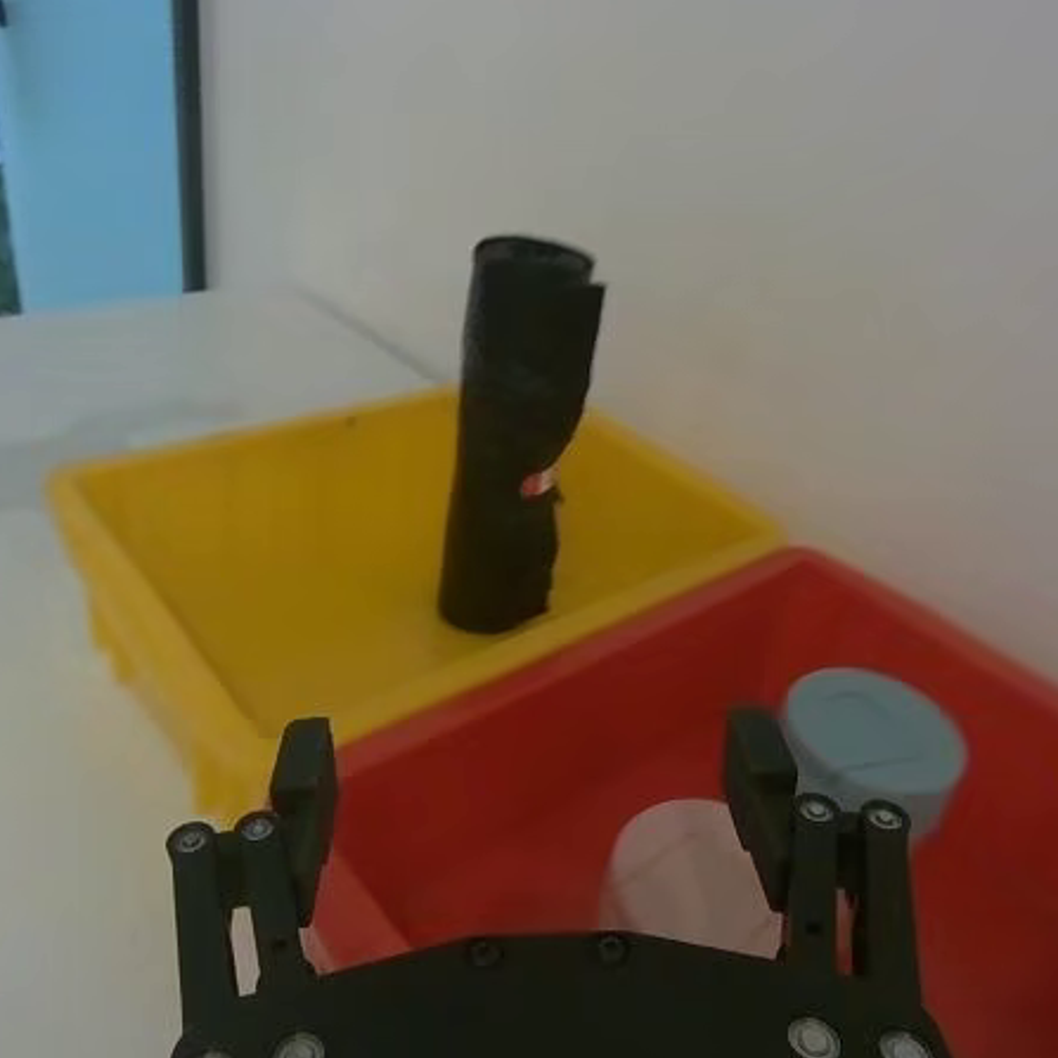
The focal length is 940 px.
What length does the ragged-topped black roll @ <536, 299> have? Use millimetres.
164mm
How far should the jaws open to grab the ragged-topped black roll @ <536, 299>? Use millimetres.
42mm
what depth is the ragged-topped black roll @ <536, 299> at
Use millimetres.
321mm
